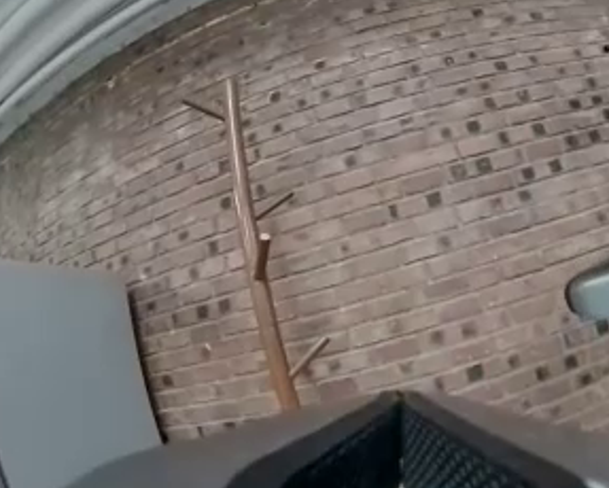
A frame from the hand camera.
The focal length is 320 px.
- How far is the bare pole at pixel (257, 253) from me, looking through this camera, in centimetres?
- 51.1 centimetres.
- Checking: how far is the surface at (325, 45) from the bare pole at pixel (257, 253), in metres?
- Roughly 0.811 metres.
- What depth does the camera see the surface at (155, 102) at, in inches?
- I'd say 46.4 inches.
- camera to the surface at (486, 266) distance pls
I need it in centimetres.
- Around 70.9 centimetres.
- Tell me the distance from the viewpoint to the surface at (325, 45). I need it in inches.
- Close to 37.9 inches.
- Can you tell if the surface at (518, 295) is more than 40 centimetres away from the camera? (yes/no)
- Yes.
